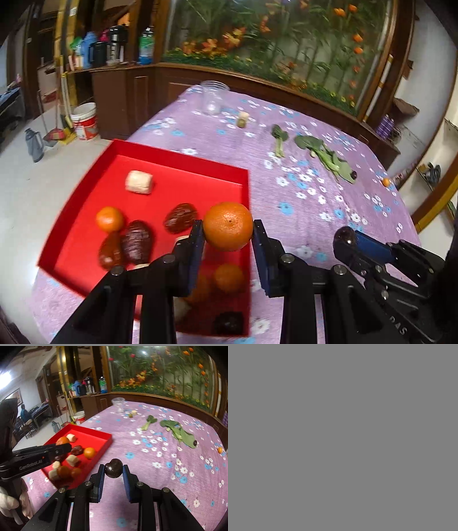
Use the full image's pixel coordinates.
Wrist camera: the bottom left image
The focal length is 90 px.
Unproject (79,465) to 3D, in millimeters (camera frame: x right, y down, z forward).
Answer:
(-97, 64, 239)

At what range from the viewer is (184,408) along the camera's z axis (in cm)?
83.5

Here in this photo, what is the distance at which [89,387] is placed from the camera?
1497 millimetres

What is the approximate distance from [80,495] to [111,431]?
312mm

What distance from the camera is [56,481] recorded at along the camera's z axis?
0.647ft

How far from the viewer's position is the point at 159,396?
3.192 feet

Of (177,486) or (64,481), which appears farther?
(64,481)

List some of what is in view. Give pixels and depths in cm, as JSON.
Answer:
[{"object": "dark round fruit", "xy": [113, 468], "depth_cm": 11.3}]

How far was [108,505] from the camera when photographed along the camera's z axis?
15.4 cm

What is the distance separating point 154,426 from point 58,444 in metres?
0.374

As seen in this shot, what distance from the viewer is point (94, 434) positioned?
33.2 cm

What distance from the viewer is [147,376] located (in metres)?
0.895

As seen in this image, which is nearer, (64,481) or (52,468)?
(64,481)

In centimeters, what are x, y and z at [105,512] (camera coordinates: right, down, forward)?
(-1.4, 14.3, 14.3)

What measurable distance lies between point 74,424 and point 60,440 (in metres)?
2.115

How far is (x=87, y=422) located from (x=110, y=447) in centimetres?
22.9

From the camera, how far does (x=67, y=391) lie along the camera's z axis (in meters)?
1.603

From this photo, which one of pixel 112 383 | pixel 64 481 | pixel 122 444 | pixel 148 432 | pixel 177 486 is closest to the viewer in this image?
pixel 177 486
